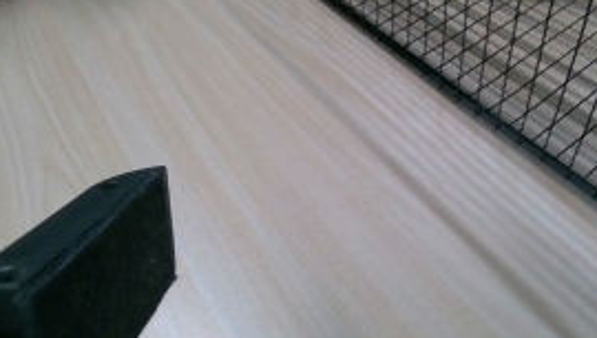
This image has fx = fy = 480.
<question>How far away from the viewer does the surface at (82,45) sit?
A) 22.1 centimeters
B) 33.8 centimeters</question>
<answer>B</answer>
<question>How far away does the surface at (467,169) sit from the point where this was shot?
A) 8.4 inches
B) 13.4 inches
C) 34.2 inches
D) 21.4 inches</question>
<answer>A</answer>
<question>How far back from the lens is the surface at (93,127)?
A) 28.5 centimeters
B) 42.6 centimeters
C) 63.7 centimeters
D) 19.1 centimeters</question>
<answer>A</answer>
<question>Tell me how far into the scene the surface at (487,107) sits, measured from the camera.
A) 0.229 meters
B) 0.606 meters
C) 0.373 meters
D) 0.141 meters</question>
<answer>A</answer>
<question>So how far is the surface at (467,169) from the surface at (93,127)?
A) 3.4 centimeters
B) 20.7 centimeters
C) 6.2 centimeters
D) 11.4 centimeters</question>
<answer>B</answer>
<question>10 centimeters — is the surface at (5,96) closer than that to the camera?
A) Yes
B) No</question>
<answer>B</answer>
